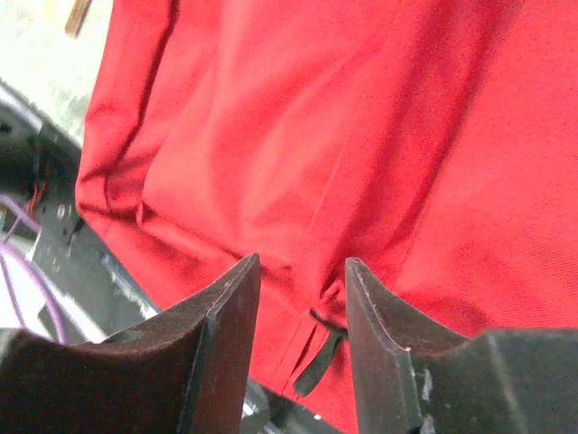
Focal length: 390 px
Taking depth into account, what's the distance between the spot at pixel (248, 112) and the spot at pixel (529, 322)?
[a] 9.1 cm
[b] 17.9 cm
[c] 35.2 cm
b
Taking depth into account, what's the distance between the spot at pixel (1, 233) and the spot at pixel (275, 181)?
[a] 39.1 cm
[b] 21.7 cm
a
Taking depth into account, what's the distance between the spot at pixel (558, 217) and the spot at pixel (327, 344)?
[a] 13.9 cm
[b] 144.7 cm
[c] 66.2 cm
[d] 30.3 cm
a
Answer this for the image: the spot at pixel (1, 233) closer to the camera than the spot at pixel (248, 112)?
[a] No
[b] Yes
a
